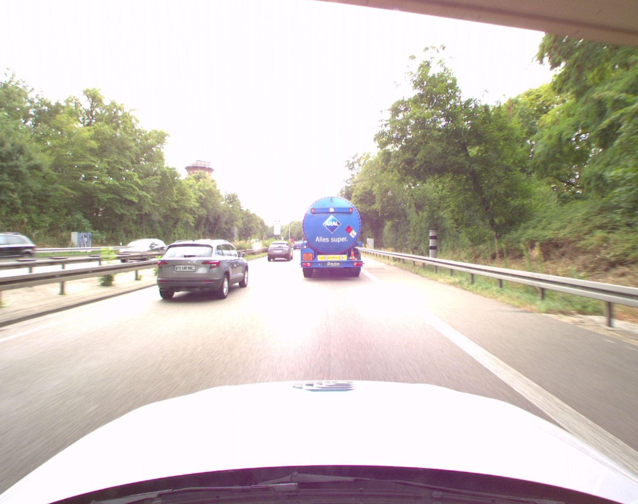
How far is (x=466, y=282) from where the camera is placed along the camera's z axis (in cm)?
1270

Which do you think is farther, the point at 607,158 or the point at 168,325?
the point at 607,158

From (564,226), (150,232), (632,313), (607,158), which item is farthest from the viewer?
(150,232)

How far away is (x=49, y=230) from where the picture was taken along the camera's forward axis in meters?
35.3

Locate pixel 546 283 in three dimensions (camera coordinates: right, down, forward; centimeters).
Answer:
(503, 68, 825)

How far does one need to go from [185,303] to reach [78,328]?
290 centimetres

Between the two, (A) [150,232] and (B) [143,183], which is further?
(A) [150,232]

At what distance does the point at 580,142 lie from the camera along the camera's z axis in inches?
681

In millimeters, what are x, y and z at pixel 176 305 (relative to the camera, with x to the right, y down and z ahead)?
(-3533, 1288, 9157)

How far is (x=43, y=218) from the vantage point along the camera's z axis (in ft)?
105

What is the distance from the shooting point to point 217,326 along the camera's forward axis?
22.3 ft

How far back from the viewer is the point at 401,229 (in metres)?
37.1

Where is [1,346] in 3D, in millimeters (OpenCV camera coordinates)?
(-4739, 1390, 5552)

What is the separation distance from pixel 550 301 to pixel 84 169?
150ft

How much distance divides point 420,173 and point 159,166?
4164 centimetres

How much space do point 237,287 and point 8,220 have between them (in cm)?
2744

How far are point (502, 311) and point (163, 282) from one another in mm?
7413

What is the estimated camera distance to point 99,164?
37.2 metres

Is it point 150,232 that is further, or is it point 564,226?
point 150,232

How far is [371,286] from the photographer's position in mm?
12677

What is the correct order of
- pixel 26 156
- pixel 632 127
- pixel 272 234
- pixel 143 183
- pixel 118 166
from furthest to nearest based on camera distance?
pixel 272 234 > pixel 143 183 > pixel 118 166 > pixel 26 156 > pixel 632 127

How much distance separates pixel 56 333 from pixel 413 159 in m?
17.4

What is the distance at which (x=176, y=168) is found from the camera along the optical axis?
166 ft
